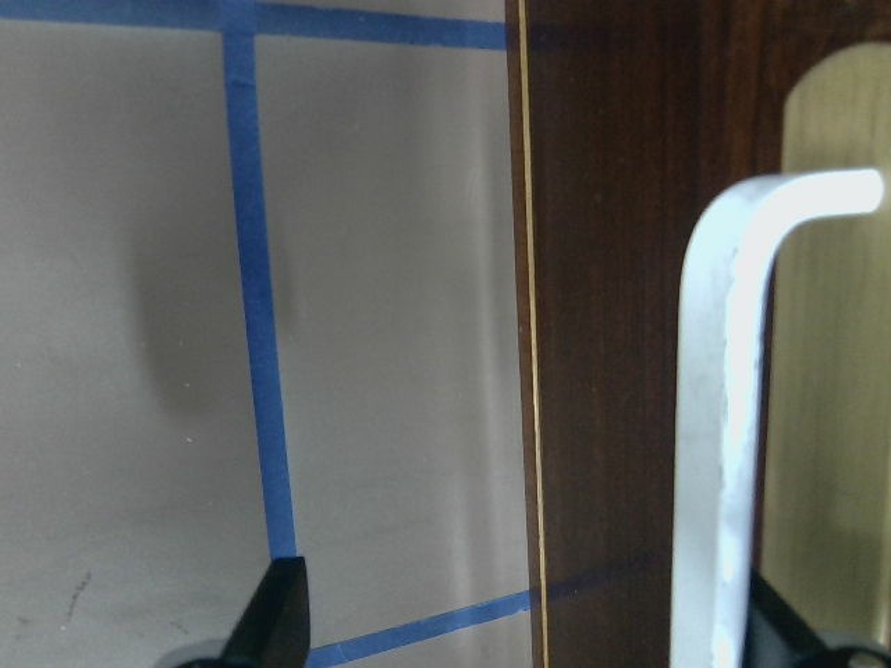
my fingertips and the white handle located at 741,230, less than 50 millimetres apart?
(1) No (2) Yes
1
